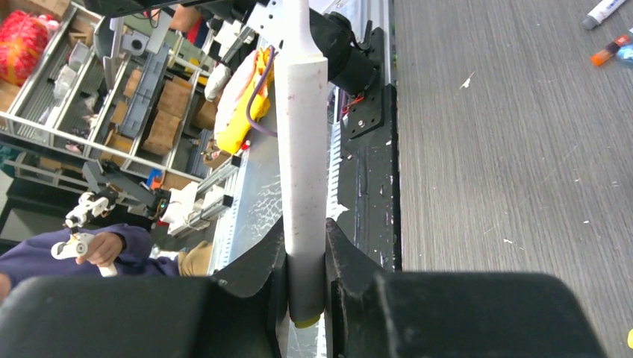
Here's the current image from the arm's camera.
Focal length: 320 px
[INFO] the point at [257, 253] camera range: 10 centimetres
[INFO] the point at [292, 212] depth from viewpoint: 9 centimetres
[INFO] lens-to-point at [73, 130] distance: 342 centimetres
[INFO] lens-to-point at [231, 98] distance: 90 centimetres
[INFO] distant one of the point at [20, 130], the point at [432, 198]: The point at [20, 130]
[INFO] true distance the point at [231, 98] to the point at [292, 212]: 87 centimetres
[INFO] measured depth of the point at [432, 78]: 42 centimetres
